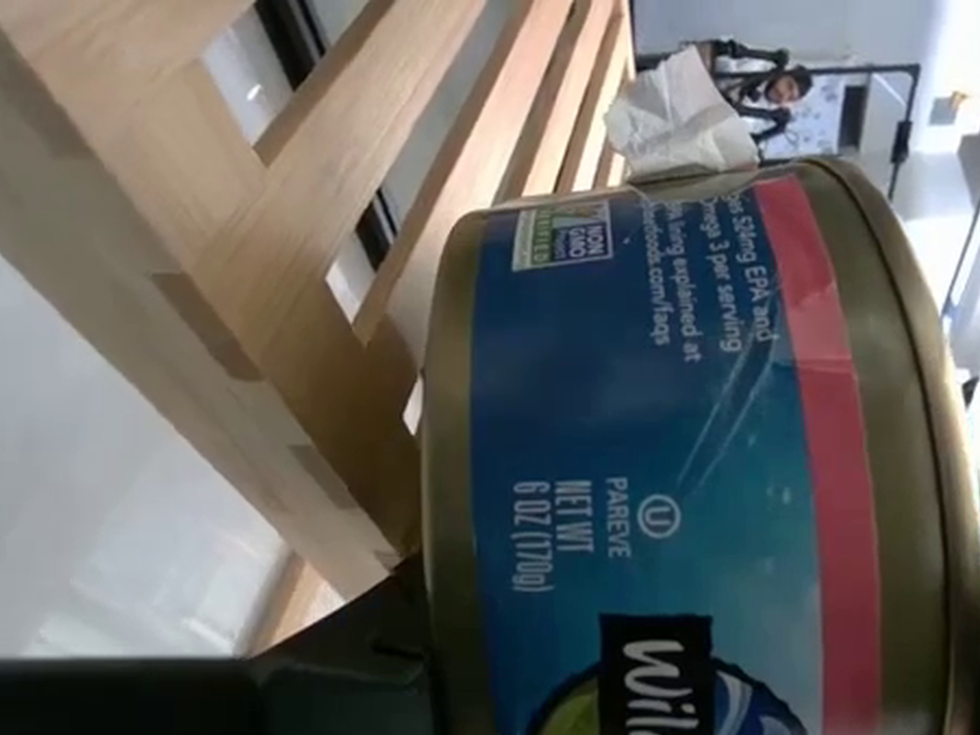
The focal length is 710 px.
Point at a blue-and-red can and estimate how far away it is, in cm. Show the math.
Location: (702, 468)
Opposite edges: (423, 481), (968, 468)
Span in pixels = √((968 - 423)² + (481 - 468)²) = 545 px
Physical span ≈ 4.9 cm
Depth = focal length × physical span / span in pixels = 710 × 4.9 / 545 = 6.4 cm
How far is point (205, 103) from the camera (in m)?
0.06
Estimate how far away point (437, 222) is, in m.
0.11
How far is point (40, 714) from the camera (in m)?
0.04
